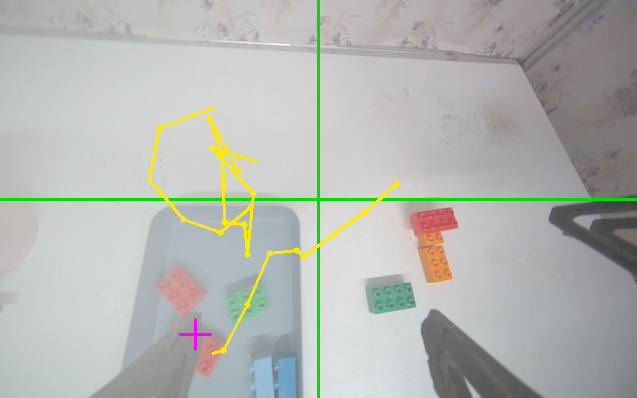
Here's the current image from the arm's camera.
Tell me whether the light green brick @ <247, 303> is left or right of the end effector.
left
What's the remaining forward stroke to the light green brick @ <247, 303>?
around 5.1 inches
